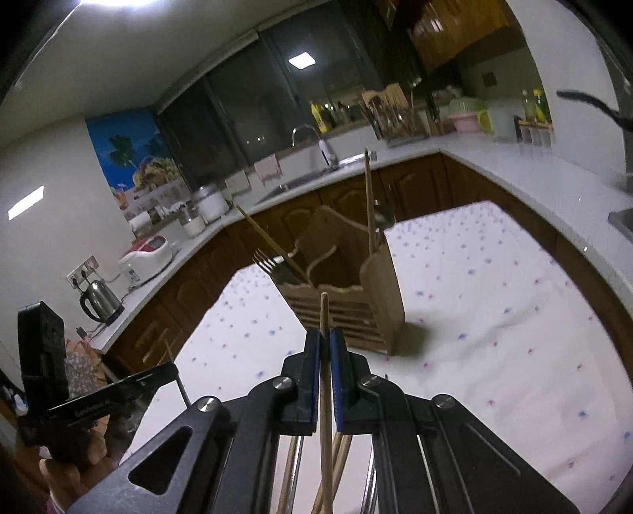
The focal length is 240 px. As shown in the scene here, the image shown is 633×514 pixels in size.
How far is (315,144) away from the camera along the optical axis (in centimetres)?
164.9

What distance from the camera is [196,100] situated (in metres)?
1.68

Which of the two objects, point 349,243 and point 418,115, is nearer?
point 349,243

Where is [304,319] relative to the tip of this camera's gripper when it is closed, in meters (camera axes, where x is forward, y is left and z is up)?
(0.228, 0.027, -0.035)

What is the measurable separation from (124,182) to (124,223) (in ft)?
1.46

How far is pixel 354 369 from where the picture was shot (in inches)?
3.30

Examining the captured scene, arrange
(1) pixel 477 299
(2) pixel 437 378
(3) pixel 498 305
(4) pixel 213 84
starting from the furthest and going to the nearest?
1. (4) pixel 213 84
2. (1) pixel 477 299
3. (3) pixel 498 305
4. (2) pixel 437 378

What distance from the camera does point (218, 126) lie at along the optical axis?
1834 millimetres

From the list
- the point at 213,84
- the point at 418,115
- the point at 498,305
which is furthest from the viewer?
the point at 213,84

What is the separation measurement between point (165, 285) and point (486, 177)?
1441 millimetres

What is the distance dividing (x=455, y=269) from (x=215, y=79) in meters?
2.45

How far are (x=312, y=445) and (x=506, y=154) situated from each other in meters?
0.97

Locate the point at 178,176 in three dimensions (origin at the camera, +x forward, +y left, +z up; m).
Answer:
(2.007, 1.438, 0.956)

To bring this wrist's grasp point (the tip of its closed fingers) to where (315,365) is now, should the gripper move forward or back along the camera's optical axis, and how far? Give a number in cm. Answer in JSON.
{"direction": "back", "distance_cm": 4.2}

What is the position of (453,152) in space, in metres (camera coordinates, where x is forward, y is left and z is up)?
(0.824, -0.552, 0.496)

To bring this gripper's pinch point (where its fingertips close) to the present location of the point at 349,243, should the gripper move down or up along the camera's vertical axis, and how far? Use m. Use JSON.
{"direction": "up", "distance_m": 0.071}

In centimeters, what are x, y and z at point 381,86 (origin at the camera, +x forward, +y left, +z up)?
(140.6, -45.5, 139.4)

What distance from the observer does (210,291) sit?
1359 mm

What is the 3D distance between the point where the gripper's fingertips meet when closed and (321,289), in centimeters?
15.4

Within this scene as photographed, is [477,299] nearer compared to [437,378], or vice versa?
[437,378]

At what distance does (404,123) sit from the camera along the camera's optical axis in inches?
49.93

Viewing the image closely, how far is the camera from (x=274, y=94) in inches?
63.70

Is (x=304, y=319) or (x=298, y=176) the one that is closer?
(x=304, y=319)

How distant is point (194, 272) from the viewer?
1271 mm

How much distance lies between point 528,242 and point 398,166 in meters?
0.96

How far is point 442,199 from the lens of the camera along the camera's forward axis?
1.18 metres

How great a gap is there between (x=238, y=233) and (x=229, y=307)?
3.549 ft
